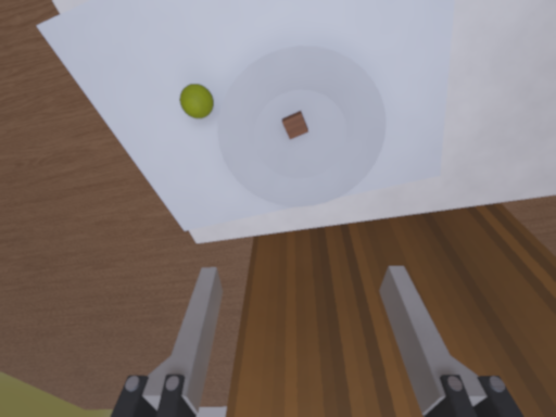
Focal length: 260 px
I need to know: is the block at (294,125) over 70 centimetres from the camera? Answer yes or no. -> No
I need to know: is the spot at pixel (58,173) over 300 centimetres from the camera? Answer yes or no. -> No
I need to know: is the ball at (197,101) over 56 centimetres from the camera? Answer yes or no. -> No
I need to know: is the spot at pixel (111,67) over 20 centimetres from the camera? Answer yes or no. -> Yes
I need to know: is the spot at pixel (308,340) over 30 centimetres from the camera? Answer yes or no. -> Yes
